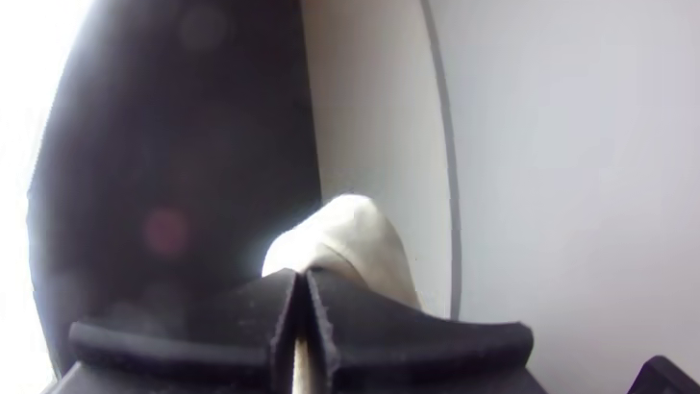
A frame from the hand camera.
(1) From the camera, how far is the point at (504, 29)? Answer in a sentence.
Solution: The depth at the point at (504, 29) is 0.566m.
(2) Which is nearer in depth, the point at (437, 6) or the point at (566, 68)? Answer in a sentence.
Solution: Between the point at (437, 6) and the point at (566, 68), the one more in the foreground is the point at (566, 68).
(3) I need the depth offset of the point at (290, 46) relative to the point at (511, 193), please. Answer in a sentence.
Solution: The point at (290, 46) is more remote from the camera than the point at (511, 193) by 0.519m.
